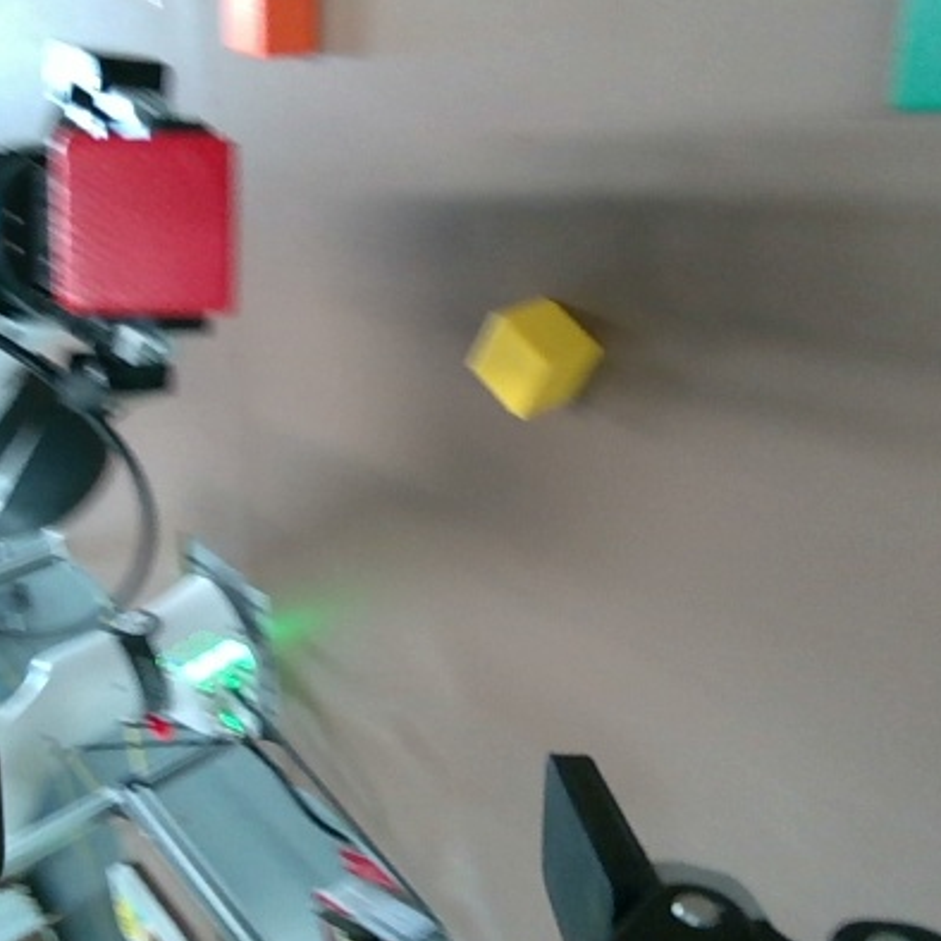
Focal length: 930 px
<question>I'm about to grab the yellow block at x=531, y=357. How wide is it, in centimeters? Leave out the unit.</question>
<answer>7.4</answer>
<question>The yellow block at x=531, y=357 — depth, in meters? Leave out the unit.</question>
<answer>0.563</answer>
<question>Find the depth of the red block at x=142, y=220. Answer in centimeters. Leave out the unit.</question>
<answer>26.4</answer>
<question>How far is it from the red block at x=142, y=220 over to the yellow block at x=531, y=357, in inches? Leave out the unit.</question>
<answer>13.6</answer>
